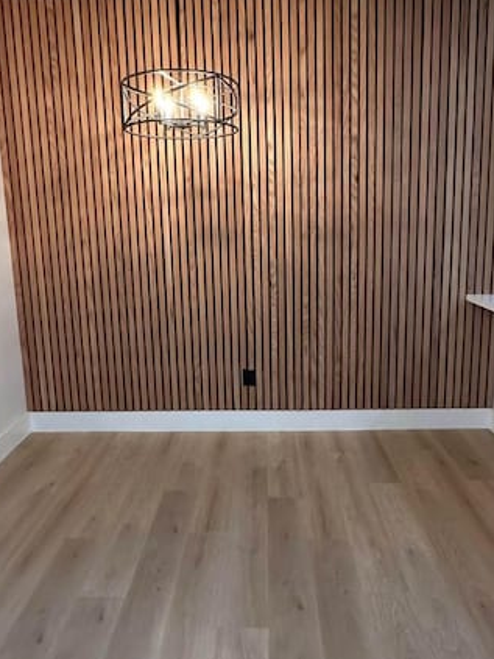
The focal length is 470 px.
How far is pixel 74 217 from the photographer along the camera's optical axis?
327 cm

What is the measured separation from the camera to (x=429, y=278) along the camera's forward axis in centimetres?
327

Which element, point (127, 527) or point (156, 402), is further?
point (156, 402)

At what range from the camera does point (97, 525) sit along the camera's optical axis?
2.49m

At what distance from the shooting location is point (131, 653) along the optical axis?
69.4 inches

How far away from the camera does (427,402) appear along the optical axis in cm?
344

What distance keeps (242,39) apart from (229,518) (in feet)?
9.55

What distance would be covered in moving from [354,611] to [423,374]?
1.89 meters

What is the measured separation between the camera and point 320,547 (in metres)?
2.26

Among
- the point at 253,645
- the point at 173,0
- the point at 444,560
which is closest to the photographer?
the point at 253,645

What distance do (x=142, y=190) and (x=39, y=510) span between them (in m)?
2.05

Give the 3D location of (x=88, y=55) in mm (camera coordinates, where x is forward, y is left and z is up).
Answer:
(3033, 1048, 1831)

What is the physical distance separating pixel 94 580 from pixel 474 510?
1.89 m

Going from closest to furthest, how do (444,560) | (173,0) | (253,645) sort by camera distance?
(253,645) < (444,560) < (173,0)

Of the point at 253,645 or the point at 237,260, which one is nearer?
the point at 253,645

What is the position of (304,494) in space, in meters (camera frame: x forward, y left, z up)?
(2.68, -0.32, -0.90)

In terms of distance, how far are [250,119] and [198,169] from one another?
18.8 inches

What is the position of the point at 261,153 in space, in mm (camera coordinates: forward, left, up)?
(3124, -99, 1210)

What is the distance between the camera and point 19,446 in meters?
3.37

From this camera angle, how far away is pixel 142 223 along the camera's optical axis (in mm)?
3266

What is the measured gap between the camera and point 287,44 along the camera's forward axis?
2.97 metres

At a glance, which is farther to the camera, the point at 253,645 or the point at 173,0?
the point at 173,0

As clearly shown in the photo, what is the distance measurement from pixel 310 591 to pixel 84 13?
11.6ft
